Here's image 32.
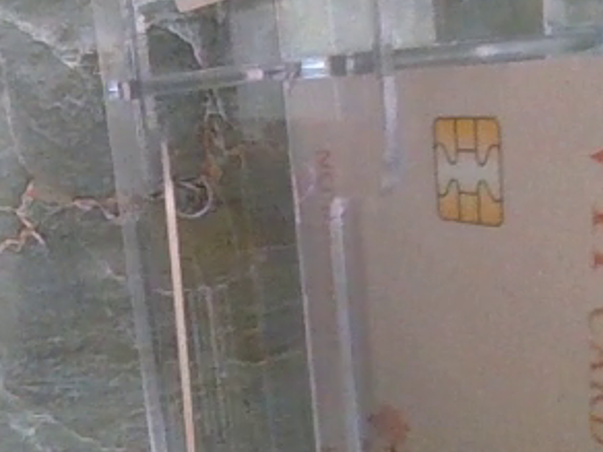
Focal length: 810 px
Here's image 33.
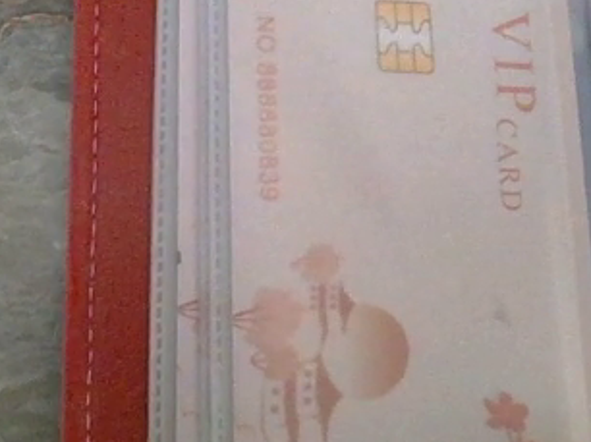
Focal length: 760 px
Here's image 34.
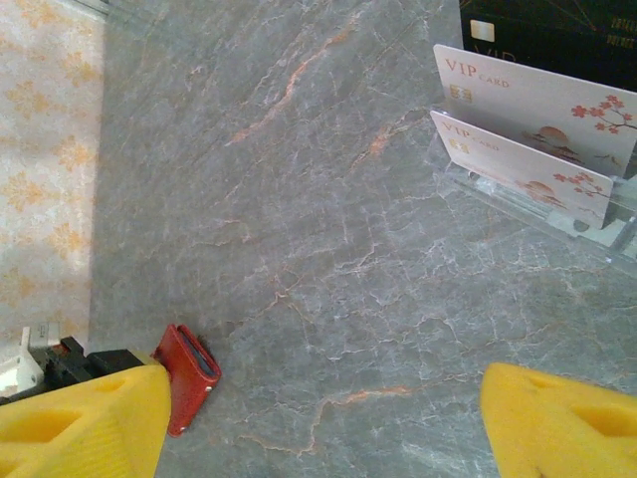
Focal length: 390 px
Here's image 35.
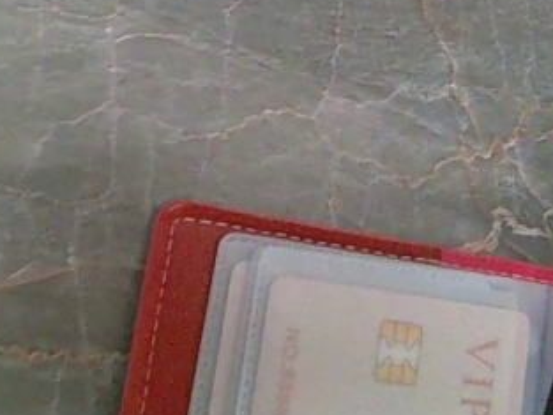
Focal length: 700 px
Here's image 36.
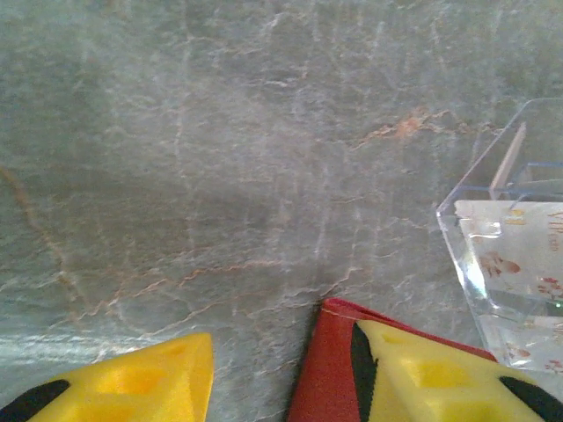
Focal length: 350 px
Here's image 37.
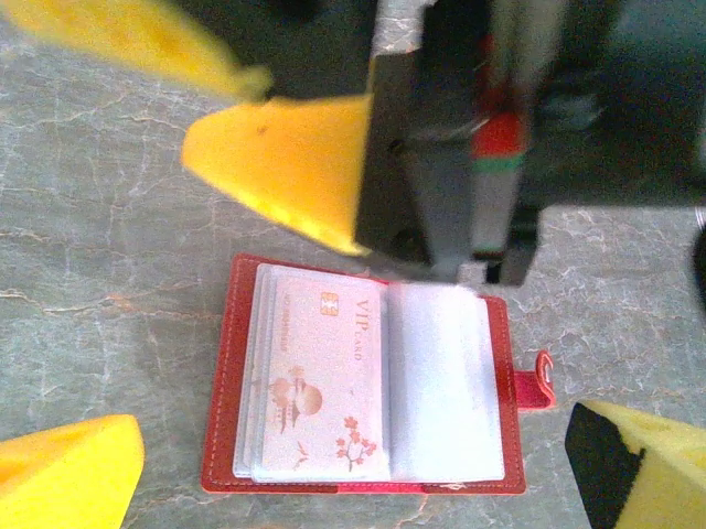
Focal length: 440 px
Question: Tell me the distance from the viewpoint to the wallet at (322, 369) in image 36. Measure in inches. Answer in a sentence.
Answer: That's 5.8 inches.

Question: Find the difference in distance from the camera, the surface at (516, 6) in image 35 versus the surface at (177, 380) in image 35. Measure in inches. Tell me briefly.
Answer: About 0.8 inches further away.

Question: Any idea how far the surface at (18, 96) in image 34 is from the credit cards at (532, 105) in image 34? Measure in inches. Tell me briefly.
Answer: Looks like 27.9 inches.

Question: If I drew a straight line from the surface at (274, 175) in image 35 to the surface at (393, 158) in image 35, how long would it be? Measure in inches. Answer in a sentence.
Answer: That's roughly 1.0 inches.

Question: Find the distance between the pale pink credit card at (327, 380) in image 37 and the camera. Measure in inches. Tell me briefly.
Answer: 7.7 inches or so.

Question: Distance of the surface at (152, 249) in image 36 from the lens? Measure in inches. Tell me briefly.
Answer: Roughly 4.4 inches from the viewpoint.

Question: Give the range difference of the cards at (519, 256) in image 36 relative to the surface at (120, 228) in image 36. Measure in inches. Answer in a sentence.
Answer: I'd say 3.7 inches.

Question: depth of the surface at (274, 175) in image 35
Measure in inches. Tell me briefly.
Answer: Roughly 5.5 inches.

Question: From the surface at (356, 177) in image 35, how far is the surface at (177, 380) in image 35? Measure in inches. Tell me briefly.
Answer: Approximately 2.1 inches.

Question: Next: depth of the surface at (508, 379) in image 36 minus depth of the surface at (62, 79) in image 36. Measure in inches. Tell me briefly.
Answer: Estimated -1.0 inches.

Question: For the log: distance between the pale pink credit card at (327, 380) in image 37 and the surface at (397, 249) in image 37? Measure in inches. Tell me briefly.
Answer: Straight line: 4.3 inches.

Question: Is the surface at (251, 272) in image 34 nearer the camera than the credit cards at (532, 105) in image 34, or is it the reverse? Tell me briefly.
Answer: The credit cards at (532, 105) in image 34, it seems.

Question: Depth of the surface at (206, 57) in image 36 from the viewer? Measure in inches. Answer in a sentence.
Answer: I'd estimate 4.1 inches.

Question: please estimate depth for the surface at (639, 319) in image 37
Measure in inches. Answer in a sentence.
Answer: The camera is 11.9 inches from the surface at (639, 319) in image 37.

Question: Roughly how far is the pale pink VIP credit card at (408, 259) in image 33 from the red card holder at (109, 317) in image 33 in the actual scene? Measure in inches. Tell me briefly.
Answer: Roughly 1.7 inches in a straight line.

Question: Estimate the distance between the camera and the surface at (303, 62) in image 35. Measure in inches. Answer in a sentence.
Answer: Its depth is about 5.6 inches.

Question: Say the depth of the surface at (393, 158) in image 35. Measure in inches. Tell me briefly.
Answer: 5.8 inches or so.

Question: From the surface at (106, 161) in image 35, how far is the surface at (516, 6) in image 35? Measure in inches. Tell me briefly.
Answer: About 3.7 inches, straight-line.

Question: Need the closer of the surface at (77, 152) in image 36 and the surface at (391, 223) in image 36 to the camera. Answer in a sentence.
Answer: That would be the surface at (77, 152) in image 36.

